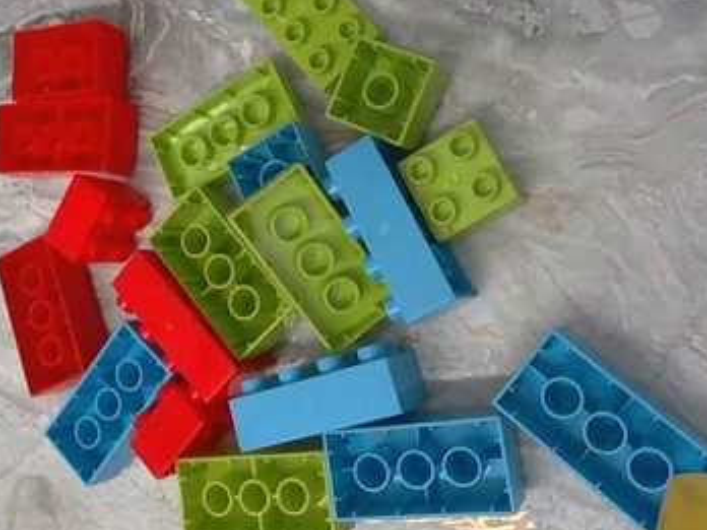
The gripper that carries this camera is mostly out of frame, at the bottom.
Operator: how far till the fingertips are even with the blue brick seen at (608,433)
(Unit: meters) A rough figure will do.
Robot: Estimated 0.12 meters.
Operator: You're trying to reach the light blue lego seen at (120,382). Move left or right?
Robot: Left, no doubt.
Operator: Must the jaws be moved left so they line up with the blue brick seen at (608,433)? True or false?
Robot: false
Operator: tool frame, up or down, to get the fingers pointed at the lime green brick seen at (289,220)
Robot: It's down.
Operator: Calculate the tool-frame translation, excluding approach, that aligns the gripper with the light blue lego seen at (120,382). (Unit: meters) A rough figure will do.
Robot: It's 0.08 meters left and 0.12 meters down in the gripper's frame.
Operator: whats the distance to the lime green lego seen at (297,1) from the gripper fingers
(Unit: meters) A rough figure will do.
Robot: Roughly 0.25 meters.
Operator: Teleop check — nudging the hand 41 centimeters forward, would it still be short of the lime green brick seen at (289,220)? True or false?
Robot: false
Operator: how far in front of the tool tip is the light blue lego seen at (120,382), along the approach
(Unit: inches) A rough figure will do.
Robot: It's 8 inches.
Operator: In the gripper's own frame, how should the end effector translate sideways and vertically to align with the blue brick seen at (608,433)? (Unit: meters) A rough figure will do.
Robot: Aligning the claw with the blue brick seen at (608,433) in the gripper frame takes 0.09 meters right and 0.09 meters down.
